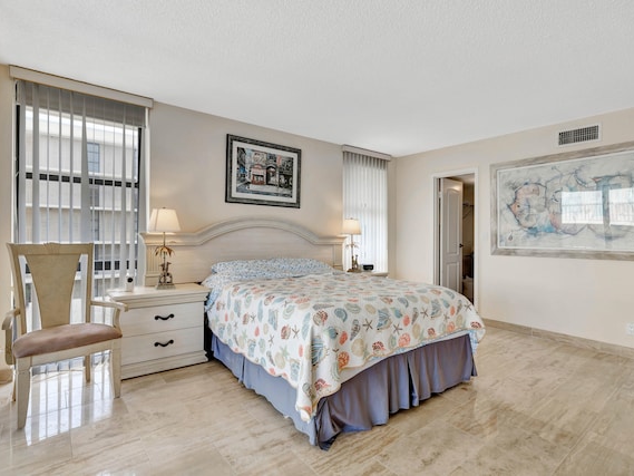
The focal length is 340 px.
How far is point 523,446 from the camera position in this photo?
1895 millimetres

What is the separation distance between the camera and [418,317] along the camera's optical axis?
2405 mm

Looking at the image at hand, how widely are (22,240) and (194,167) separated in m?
1.56

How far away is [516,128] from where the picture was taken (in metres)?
4.05

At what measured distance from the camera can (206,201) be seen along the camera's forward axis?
3.71 meters

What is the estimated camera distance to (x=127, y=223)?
3259 millimetres

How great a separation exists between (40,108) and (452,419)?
3.94m

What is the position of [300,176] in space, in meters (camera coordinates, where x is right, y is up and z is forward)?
(-0.21, 0.78, 4.40)

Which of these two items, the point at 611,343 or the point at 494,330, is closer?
the point at 611,343

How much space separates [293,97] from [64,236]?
7.74ft

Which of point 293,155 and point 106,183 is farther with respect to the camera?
point 293,155

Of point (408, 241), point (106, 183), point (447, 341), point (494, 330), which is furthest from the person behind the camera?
point (408, 241)

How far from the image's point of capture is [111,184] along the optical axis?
10.4ft

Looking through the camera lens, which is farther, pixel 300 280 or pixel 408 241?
pixel 408 241

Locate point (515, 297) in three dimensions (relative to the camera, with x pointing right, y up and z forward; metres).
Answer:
(2.45, -0.73, 4.24)

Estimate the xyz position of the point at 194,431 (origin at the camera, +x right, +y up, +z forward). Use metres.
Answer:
(-0.72, -1.14, 2.03)

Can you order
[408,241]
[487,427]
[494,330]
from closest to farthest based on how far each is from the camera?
[487,427]
[494,330]
[408,241]

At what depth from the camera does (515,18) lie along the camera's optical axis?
2027 millimetres

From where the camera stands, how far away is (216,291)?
3102mm

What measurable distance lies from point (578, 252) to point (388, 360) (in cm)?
287

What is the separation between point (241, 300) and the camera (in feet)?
8.71

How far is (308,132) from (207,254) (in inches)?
75.7

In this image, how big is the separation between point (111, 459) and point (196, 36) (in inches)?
99.4
